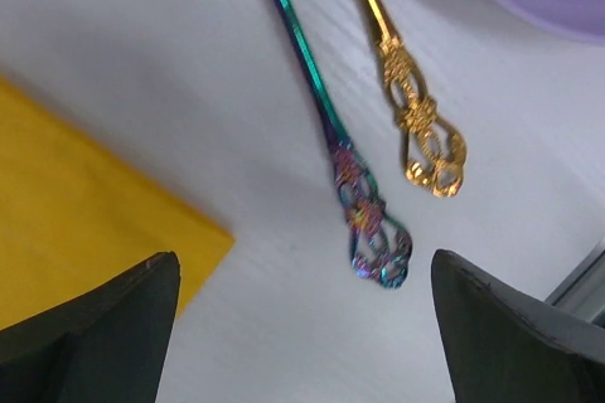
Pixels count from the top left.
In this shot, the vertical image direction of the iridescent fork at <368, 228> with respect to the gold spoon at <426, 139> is down.
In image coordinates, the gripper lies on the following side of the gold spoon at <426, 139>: left.
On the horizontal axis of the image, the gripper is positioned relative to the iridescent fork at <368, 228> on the left.
